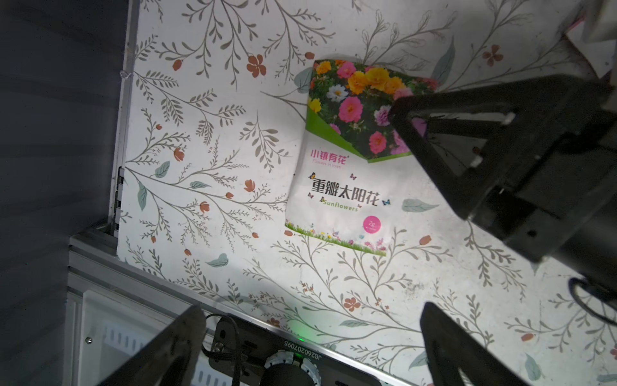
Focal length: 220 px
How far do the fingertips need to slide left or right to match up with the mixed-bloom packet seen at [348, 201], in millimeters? right 38
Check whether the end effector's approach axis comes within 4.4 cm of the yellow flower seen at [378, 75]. Nope
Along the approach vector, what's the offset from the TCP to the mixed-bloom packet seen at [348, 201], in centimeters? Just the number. 11.9
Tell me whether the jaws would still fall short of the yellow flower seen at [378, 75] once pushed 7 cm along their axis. Yep
